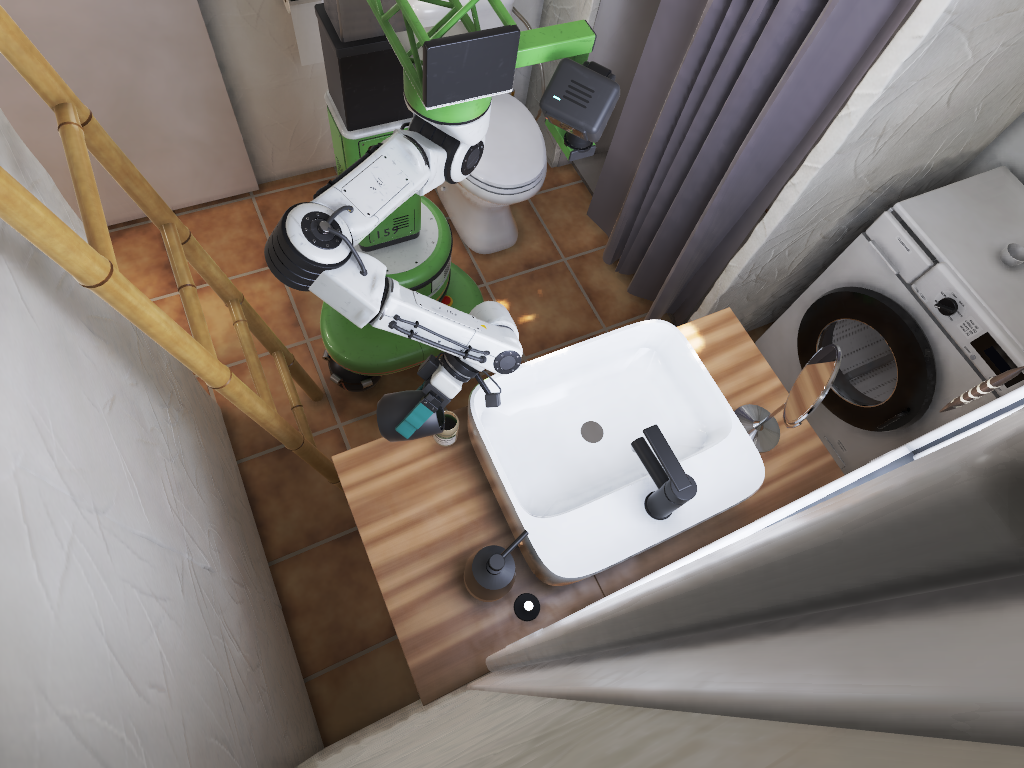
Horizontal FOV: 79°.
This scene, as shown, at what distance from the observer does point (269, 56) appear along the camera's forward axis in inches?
80.90

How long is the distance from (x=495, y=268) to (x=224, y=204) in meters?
1.084

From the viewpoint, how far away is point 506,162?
2.100m

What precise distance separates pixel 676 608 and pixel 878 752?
143 mm

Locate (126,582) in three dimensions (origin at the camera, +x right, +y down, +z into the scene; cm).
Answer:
(-49.5, 25.5, 79.9)

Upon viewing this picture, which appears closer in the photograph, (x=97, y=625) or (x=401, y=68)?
(x=97, y=625)

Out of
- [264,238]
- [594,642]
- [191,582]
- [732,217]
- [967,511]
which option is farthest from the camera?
[264,238]

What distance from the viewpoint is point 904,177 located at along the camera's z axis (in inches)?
69.96

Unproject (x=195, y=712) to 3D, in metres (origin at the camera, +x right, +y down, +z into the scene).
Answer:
(-0.442, 0.458, 0.868)

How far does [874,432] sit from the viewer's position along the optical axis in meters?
1.991

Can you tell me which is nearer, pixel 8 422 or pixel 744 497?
pixel 8 422

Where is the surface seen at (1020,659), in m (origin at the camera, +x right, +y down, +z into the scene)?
(0.062, 0.033, 0.075)

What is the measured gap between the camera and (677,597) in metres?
0.216

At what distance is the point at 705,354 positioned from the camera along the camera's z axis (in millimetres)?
1401

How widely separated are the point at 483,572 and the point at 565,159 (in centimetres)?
214.9

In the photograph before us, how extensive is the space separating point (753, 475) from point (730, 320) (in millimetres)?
443

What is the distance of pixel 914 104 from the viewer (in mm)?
1412

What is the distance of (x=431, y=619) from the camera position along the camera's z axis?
1.087 metres

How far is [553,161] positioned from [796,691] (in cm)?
278.8

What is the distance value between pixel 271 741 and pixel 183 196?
77.03 inches

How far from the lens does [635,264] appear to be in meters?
2.419

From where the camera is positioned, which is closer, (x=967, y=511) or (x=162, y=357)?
(x=967, y=511)

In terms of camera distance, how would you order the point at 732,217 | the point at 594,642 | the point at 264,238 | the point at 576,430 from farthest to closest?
the point at 264,238 → the point at 732,217 → the point at 576,430 → the point at 594,642
